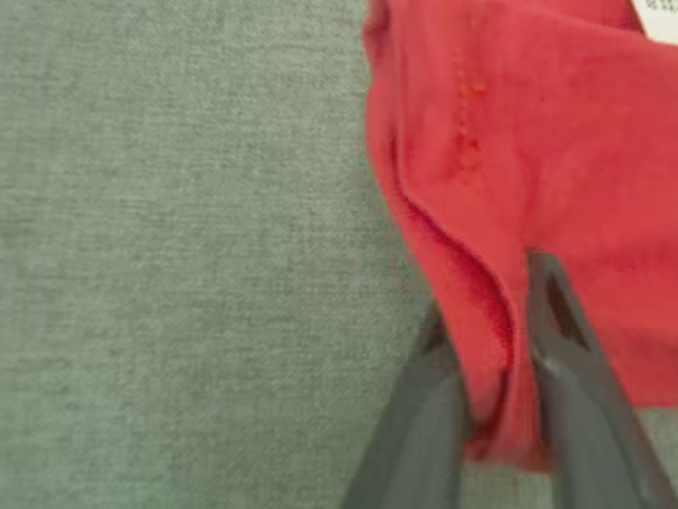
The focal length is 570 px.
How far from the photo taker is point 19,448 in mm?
110

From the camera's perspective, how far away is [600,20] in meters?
0.122

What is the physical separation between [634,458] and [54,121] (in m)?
0.122

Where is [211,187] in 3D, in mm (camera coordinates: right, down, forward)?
(-24, -13, 121)

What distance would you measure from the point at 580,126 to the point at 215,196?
74mm

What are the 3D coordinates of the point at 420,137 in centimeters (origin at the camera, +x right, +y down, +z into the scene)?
(1.5, -2.1, 10.2)

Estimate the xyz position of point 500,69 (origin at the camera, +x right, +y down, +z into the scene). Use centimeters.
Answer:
(3.1, -3.6, 10.5)

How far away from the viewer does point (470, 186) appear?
10.2cm

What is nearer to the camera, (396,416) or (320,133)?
(396,416)

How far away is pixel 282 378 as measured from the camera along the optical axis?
11.0 cm

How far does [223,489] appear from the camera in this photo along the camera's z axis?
0.106 m

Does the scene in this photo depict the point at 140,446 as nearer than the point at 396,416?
No

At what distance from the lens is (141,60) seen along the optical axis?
0.425ft

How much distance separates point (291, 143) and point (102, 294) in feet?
0.148

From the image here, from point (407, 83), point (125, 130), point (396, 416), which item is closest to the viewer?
point (396, 416)

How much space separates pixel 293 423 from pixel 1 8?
10.7cm

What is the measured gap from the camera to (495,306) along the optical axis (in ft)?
0.292

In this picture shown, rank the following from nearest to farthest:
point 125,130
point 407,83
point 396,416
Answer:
point 396,416 < point 407,83 < point 125,130

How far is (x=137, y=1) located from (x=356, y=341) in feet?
0.289

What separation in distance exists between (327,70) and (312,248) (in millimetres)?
40

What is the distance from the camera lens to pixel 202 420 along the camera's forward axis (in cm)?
10.9

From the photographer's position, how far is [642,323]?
0.103 metres

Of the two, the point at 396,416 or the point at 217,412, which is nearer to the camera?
the point at 396,416
